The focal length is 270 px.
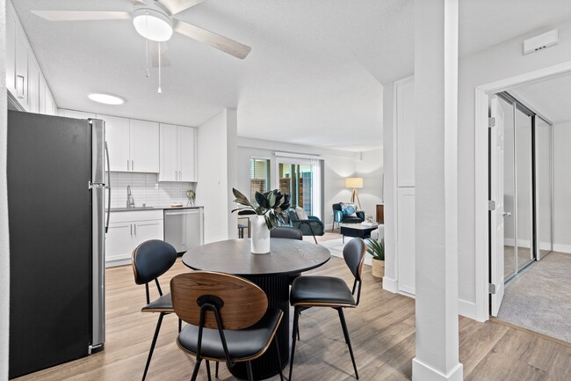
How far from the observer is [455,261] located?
5.40ft

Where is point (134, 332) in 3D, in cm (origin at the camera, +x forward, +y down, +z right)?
(233, 123, -131)

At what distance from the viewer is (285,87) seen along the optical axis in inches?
133

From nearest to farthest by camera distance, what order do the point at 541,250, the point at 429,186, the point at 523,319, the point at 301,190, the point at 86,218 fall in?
the point at 429,186, the point at 86,218, the point at 523,319, the point at 541,250, the point at 301,190

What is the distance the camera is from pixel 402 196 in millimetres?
3021

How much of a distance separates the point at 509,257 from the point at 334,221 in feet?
15.4

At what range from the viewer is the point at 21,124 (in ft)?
5.86

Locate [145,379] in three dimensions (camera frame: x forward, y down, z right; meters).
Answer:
(1.72, 1.21, -0.90)

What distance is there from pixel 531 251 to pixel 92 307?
583 cm

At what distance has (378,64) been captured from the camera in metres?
2.72

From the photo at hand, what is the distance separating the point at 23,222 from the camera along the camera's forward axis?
1.79 meters

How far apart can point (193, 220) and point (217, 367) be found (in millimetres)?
3537

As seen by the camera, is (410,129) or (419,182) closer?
(419,182)

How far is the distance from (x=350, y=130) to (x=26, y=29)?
17.2 ft

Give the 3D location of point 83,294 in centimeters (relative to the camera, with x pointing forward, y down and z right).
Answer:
(199, 77, -149)

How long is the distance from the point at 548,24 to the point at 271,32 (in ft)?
6.88

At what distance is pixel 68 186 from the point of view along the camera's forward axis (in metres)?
1.94

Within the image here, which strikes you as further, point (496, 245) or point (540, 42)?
point (496, 245)

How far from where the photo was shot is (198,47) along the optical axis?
7.95 ft

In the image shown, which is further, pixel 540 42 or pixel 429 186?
pixel 540 42

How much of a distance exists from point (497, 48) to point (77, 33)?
3.52 metres

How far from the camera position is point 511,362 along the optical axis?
6.10 feet

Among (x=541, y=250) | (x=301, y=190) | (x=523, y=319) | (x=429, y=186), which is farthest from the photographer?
(x=301, y=190)
